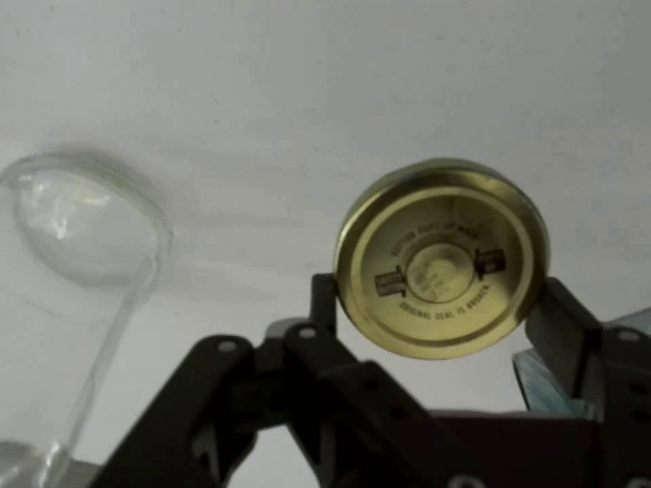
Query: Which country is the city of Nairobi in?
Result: Nairobi is in Kenya.
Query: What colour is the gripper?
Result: black
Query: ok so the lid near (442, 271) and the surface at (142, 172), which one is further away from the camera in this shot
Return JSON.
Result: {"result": "surface at (142, 172)"}
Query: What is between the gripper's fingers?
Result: a round metal lid
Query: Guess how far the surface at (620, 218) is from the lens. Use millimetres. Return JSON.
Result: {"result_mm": 243}
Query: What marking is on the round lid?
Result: dark printed text around its centre
